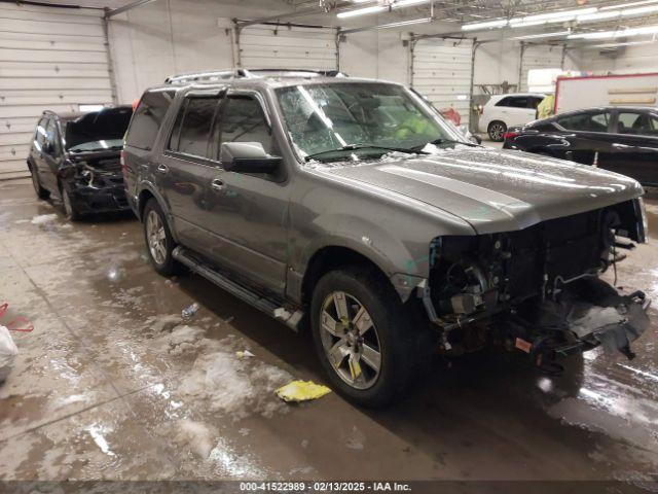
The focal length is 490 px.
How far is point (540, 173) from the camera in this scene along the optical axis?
2.84m

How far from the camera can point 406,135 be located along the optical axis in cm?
352

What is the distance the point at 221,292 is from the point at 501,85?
20.9 m

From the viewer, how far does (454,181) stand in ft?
8.50

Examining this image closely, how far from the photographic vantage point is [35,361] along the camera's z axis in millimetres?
3471

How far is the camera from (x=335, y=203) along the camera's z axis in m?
2.63

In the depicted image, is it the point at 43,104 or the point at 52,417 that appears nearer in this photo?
the point at 52,417

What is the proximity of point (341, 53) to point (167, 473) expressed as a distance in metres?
17.1

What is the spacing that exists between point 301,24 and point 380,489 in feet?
53.6

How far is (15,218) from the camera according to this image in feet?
26.3

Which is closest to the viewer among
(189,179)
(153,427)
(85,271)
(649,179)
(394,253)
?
(394,253)

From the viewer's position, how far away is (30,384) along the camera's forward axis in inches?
126

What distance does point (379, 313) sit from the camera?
2.46m

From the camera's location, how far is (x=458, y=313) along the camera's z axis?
90.6 inches

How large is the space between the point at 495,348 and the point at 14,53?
43.5ft

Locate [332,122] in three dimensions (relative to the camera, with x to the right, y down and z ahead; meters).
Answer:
(0.02, -0.82, 3.24)

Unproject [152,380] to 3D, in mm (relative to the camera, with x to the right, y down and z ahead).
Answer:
(-1156, 873, 3205)

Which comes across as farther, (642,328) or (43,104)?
(43,104)

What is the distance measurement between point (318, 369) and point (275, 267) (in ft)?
2.45

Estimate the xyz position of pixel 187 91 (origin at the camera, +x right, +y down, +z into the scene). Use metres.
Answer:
(-1.21, -1.34, 4.19)

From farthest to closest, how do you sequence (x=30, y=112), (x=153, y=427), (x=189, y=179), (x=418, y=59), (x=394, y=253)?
(x=418, y=59) > (x=30, y=112) > (x=189, y=179) > (x=153, y=427) > (x=394, y=253)

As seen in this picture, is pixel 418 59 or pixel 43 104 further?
pixel 418 59

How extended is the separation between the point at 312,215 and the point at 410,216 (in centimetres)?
67
